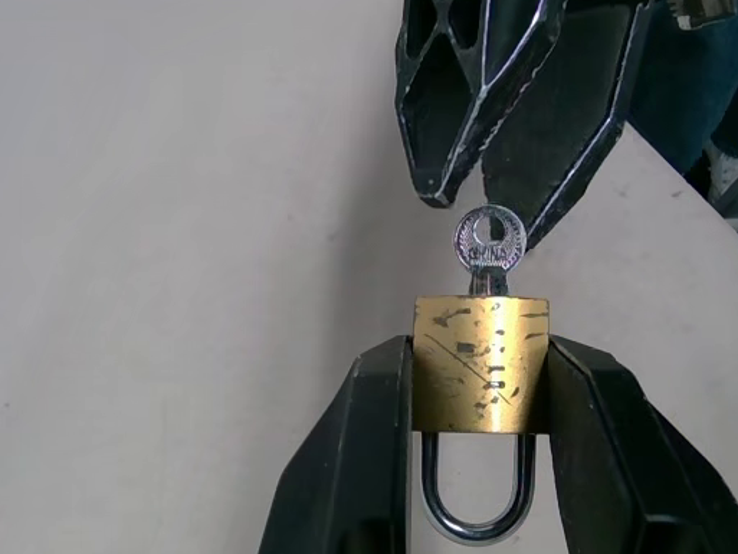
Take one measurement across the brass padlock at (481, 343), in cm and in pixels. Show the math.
Real size ≈ 2.1 cm
Opposite edges: (481, 295), (481, 432)
Size in pixels = 432 - 295 = 137 px
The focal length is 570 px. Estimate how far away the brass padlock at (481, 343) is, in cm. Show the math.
Depth = focal length * real size / size in pixels = 570 * 2.1 / 137 = 8.7 cm
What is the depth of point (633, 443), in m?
0.07
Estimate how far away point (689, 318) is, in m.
0.22
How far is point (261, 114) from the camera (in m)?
0.27
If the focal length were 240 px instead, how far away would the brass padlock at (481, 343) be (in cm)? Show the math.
Depth = focal length * real size / size in pixels = 240 * 2.1 / 137 = 3.7 cm
